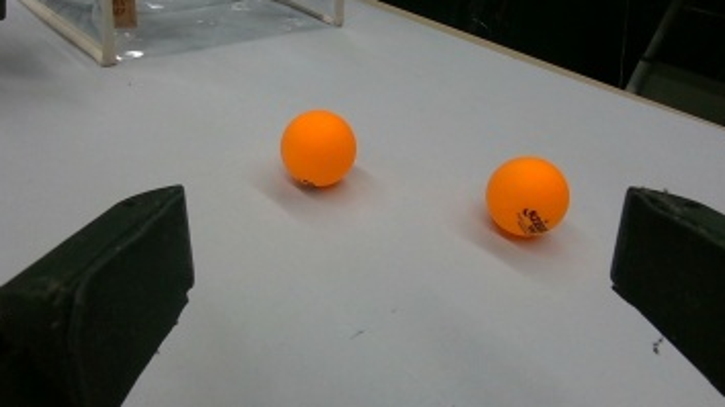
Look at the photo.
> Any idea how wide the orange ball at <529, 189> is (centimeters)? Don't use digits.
Four centimetres.
